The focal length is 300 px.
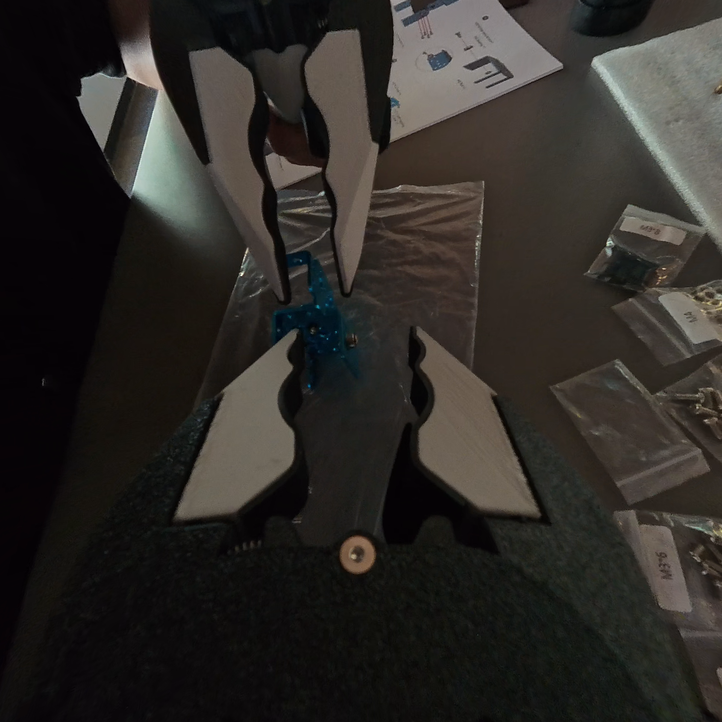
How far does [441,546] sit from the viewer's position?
52 millimetres

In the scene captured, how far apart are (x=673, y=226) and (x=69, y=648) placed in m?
0.283

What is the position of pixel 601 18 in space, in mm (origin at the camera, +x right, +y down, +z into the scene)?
(189, -269, 238)

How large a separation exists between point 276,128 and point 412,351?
14.9 cm

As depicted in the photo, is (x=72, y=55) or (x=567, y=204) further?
(x=72, y=55)

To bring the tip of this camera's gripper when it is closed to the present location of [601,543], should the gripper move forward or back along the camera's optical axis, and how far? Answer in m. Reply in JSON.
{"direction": "back", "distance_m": 0.096}

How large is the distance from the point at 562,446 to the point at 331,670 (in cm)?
15.4

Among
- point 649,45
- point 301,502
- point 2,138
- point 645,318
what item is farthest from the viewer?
point 649,45

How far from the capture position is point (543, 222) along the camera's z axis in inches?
7.83

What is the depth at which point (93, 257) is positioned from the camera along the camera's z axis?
0.255 metres

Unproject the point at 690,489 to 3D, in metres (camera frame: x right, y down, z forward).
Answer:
(0.148, 0.058, 0.136)

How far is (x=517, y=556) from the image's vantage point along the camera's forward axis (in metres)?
0.055

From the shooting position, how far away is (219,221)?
0.871 feet

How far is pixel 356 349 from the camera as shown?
0.195 metres

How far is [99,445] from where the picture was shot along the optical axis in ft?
0.692

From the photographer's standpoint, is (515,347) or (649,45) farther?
(649,45)

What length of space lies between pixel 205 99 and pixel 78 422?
23.1 cm

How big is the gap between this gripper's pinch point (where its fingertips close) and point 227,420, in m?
0.084

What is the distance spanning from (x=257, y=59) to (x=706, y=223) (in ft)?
0.840

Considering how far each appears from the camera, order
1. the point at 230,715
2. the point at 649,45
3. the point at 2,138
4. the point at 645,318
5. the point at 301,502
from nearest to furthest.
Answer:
the point at 230,715 → the point at 301,502 → the point at 645,318 → the point at 2,138 → the point at 649,45

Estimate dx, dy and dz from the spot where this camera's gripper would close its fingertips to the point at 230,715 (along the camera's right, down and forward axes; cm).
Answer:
(-1.5, 5.8, -11.5)

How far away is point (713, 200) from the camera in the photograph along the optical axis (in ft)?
0.575

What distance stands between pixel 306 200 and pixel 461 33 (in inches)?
8.75

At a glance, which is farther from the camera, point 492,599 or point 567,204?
point 567,204

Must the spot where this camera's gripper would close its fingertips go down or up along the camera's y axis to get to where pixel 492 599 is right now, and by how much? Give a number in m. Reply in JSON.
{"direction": "down", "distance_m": 0.051}

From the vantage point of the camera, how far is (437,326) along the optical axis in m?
0.189

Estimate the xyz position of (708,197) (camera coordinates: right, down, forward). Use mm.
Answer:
(203, -95, 177)
